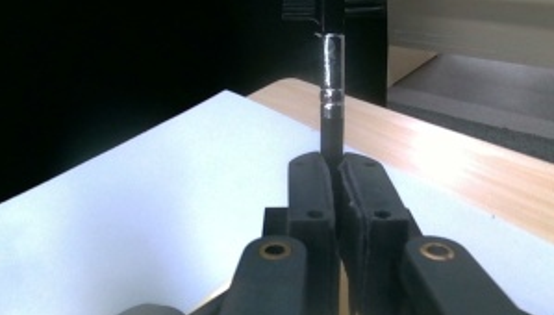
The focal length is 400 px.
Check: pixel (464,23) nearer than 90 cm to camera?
No.

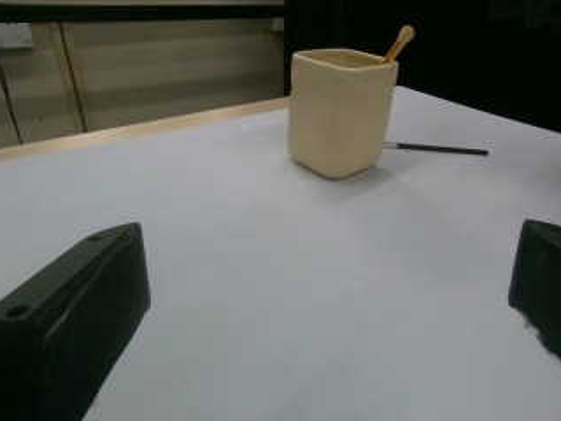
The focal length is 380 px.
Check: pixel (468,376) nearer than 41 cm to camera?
Yes.

